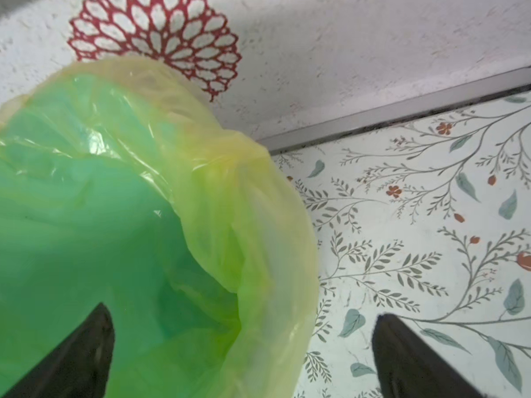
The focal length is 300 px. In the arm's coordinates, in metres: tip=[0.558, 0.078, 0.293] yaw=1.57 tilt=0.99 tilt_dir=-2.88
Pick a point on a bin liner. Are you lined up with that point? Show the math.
Bin liner: pixel (116, 203)
Going straight down, the gripper lands at: (253, 331)
Gap right in the picture ≈ -0.161 m
Gap up in the picture ≈ 0.095 m
Picture right, in the arm's axes = (cos(yaw), sin(yaw)) = (cos(1.57), sin(1.57)) = (0.001, 1.000)
Picture up, in the arm's axes = (-sin(yaw), cos(yaw)) = (-1.000, 0.001)
Move = gap right × picture right + gap up × picture up = -0.161 × (0.001, 1.000) + 0.095 × (-1.000, 0.001) = (-0.095, -0.161) m
New position = tip + move = (0.558, 0.078) + (-0.095, -0.161) = (0.463, -0.083) m
Length of the move = √((-0.095)² + (-0.161)²) = 0.187 m
Lined up (within 0.02 m)? 0.187 ≥ 0.02, so no
